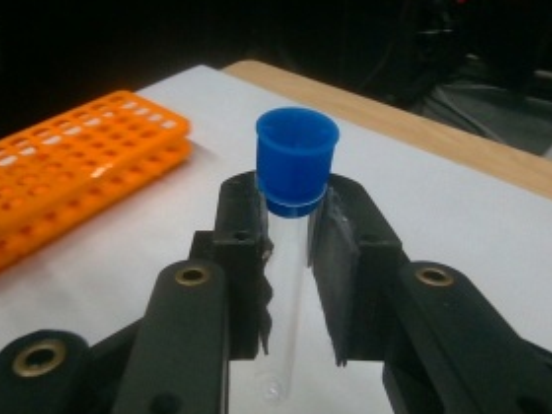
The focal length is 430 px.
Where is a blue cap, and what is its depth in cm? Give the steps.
Location: (296, 133)
Edges: (297, 109), (297, 215)
Span in the image = 215 - 109 = 106 px
True span ≈ 1.9 cm
Distance from the camera = focal length · true span / span in the image = 430 · 1.9 / 106 = 7.7 cm
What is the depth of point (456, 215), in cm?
36.6
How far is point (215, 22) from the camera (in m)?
1.543
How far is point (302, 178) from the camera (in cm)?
7.1
